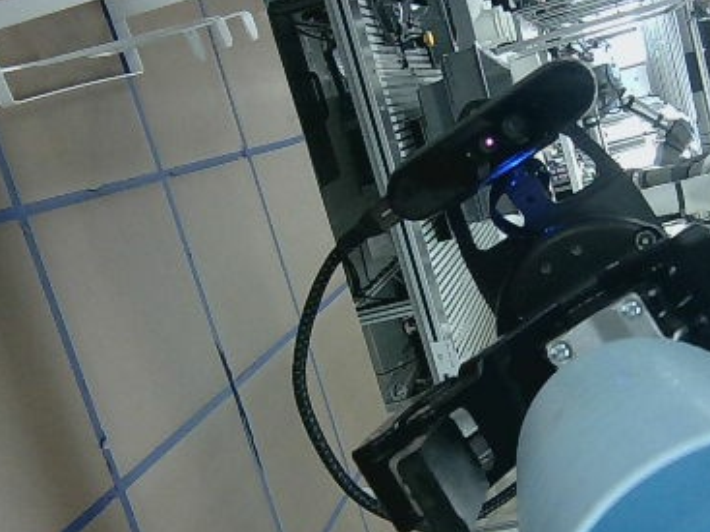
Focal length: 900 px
So how far is the spot at [122, 322] from the spot at [140, 531], in inches?

7.3 in.

Which of these two is further from the camera: the spot at [531, 167], the spot at [122, 322]?

The spot at [122, 322].

Distance of the spot at [24, 385] from the lens, in inches?

27.6 in.

Say whether the spot at [126, 281] is located less than 70 in from the camera that shot this. Return a boolean.

True

how much behind the spot at [140, 531] is the spot at [153, 161]
(in inches)

6.6 in.

From the viewpoint of this shot, is the spot at [266, 393] under 30 in away? Return a boolean.

False

